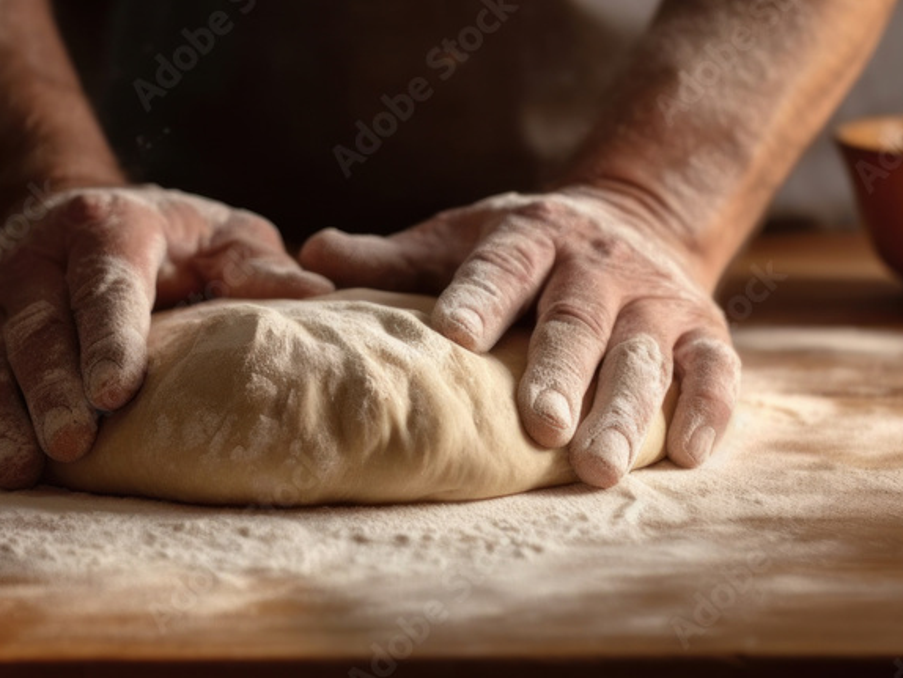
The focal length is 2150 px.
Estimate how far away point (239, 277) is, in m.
0.981
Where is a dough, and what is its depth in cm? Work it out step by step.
Pixel: (320, 412)
Opposite edges: (51, 464), (664, 412)
Apparent span = sqrt((664 - 51)**2 + (464 - 412)**2) = 615 px
Physical span ~ 25.0 cm
Distance = focal length * physical span / apparent span = 2150 * 25.0 / 615 = 87.4 cm
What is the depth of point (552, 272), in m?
0.958
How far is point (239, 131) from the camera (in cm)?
126.6
